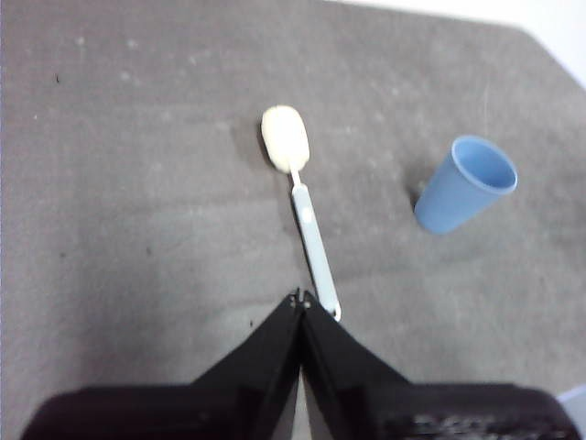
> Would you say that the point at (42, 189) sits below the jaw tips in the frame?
no
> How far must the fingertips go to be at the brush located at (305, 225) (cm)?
approx. 34 centimeters
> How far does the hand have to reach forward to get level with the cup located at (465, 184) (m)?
approx. 0.33 meters
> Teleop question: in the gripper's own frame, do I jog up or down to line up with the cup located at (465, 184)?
down
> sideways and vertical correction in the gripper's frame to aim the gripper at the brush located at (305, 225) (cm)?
1 centimeter to the right, 10 centimeters down
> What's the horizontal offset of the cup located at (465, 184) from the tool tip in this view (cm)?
18 centimeters to the right
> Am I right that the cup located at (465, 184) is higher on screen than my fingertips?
yes
